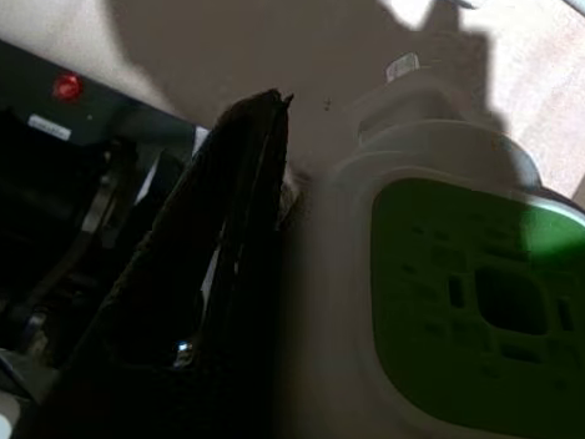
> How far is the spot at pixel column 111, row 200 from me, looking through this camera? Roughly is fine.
I'd say 37 inches.
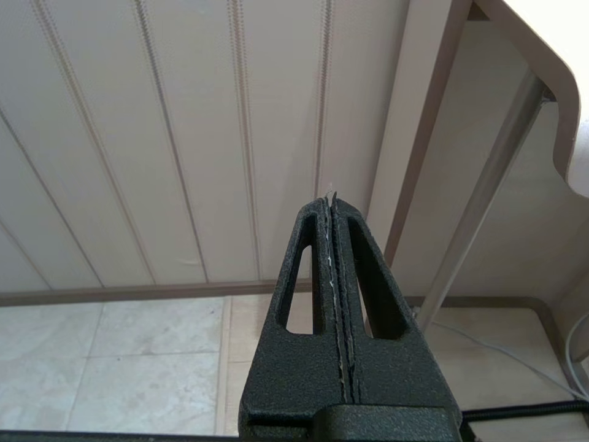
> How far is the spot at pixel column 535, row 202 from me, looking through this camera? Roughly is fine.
I'd say 29 inches.
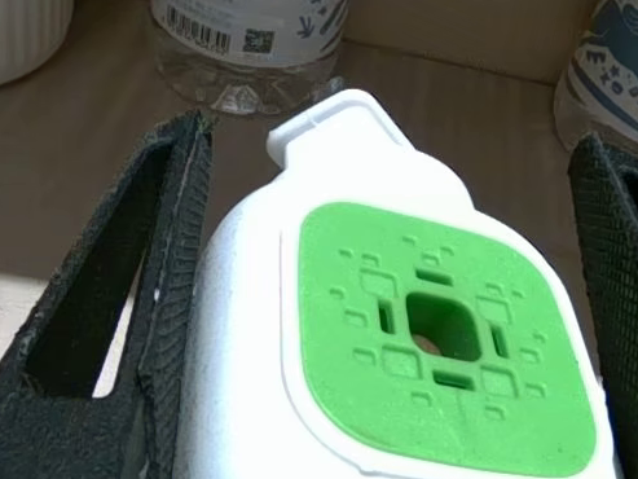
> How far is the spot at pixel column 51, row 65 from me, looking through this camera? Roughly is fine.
I'd say 12 inches.
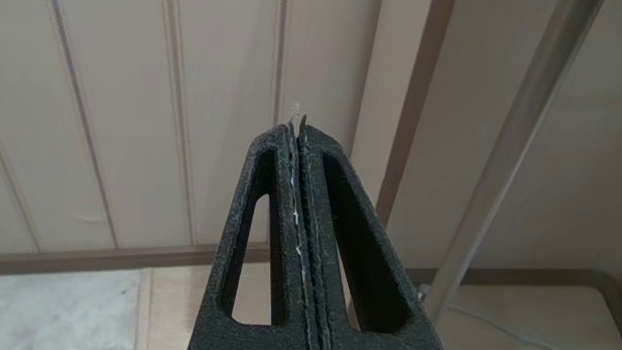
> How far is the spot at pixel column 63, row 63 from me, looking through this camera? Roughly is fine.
I'd say 26 inches.
